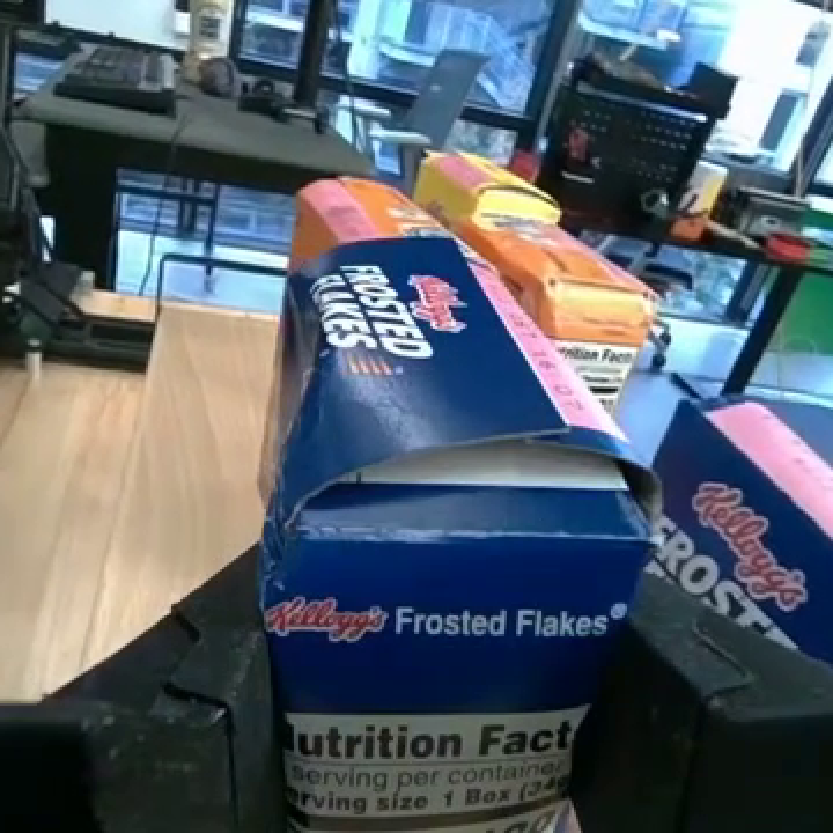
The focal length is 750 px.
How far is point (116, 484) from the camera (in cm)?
53.2
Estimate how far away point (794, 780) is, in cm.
4.9
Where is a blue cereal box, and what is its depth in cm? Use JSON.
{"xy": [440, 556], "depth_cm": 6.9}
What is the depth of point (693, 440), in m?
0.150
